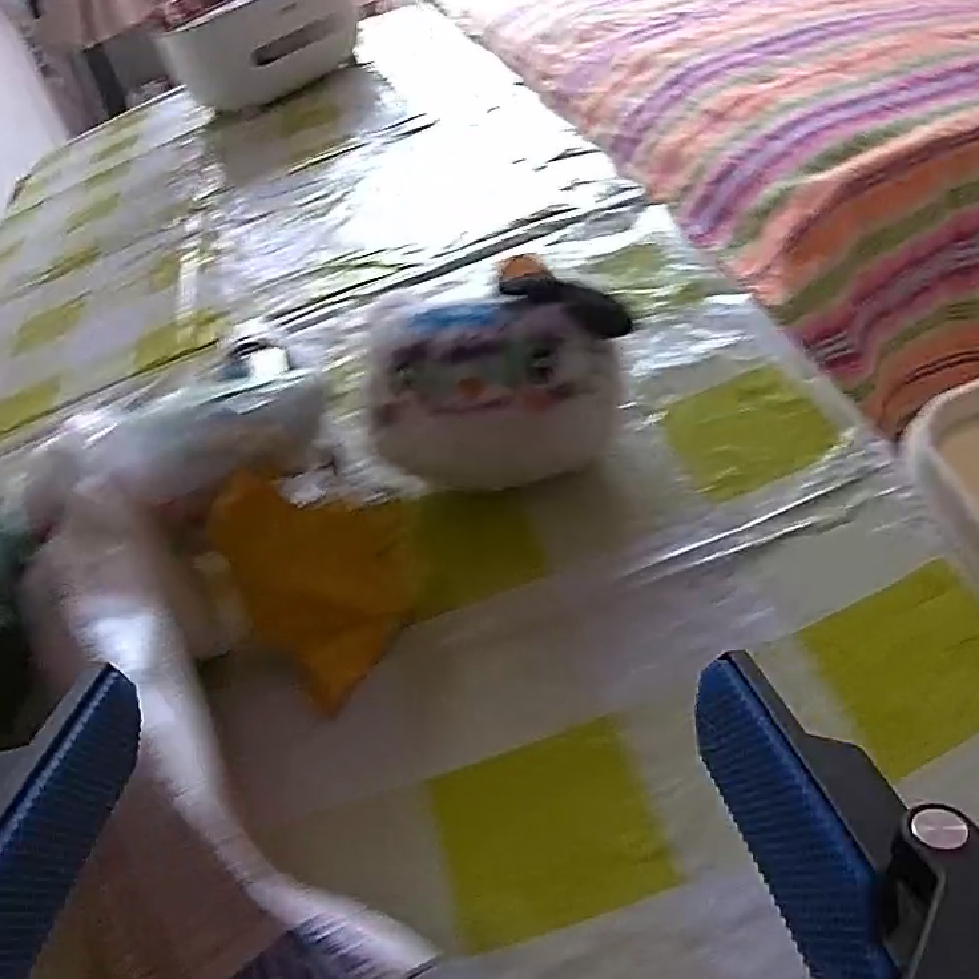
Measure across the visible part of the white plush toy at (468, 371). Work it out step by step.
Physical span: about 8.9 cm
Edges: (367, 360), (622, 388)
Span in the image = sqrt((622 - 367)^2 + (388 - 360)^2) = 257 px
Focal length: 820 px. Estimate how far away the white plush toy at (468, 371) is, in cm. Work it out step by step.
Depth = focal length * physical span / span in the image = 820 * 8.9 / 257 = 28.4 cm
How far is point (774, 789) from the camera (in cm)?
8.6
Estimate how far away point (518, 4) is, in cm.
86.0
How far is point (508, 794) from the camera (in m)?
0.205
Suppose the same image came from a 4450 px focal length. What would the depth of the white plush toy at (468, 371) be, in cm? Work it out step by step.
Depth = focal length * physical span / span in the image = 4450 * 8.9 / 257 = 154.1 cm
